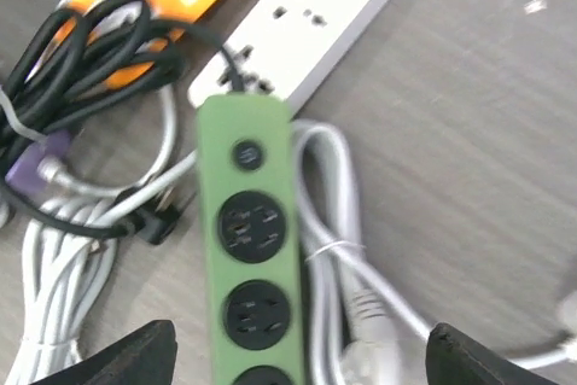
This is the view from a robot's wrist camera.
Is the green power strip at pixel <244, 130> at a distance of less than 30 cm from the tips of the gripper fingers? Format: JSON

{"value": true}

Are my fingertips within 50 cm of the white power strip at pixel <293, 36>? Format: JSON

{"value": true}

